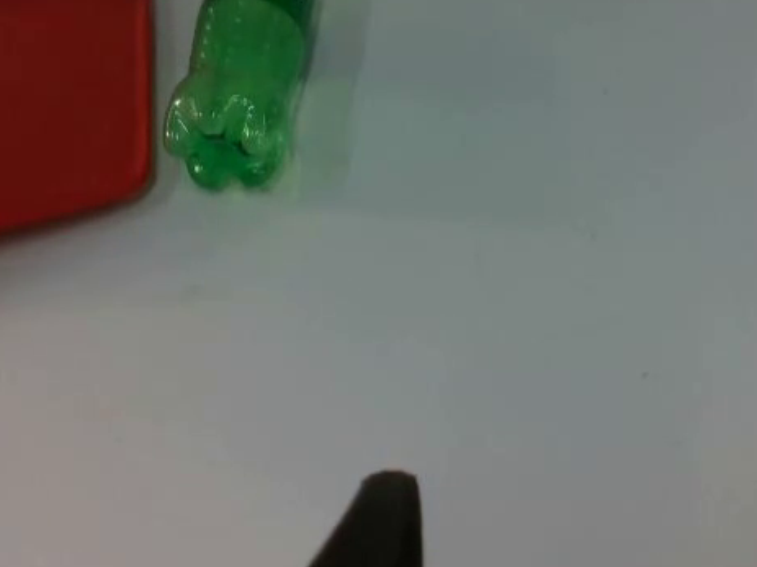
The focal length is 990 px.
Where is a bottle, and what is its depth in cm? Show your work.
Position in the image: (228, 120)
Opposite edges: (197, 25), (308, 53)
Size in pixels = sqrt((308 - 197)**2 + (53 - 25)**2) = 114 px
True size ~ 6.0 cm
Distance = focal length * true size / size in pixels = 990 * 6.0 / 114 = 52.1 cm
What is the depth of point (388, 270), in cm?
48.9
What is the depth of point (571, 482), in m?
0.415
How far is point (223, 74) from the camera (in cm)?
50.6
